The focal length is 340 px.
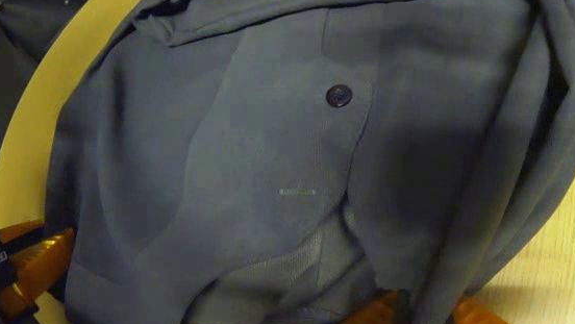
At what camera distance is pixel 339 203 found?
0.153 metres

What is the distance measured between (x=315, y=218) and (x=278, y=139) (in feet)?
0.174

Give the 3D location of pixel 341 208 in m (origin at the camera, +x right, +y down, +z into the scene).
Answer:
(0.024, 0.025, 0.152)

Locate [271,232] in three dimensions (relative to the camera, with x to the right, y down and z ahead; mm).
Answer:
(-9, 38, 158)

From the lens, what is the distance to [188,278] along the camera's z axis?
0.538 ft

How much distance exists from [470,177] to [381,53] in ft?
0.327

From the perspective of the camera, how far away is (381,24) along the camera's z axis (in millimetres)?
193

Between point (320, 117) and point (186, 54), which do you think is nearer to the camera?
point (320, 117)

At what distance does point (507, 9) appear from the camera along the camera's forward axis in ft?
0.522

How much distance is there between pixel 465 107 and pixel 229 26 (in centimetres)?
18.8

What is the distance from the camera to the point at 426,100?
15.6 cm

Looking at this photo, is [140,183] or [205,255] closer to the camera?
[205,255]

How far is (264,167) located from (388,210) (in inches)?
2.71

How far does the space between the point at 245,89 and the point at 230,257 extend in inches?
4.50

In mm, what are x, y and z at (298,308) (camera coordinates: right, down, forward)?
(0, 77, 144)

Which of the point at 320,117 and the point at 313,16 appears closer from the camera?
the point at 320,117

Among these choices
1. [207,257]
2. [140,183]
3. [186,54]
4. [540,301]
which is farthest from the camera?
[186,54]

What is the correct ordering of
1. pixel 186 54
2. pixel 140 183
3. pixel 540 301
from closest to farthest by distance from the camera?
pixel 540 301
pixel 140 183
pixel 186 54

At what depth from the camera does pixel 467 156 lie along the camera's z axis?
0.137 m

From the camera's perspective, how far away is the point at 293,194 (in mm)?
162

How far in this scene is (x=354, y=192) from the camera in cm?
15.0

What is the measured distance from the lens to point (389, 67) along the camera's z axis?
0.574 ft

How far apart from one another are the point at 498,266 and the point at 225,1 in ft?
0.941
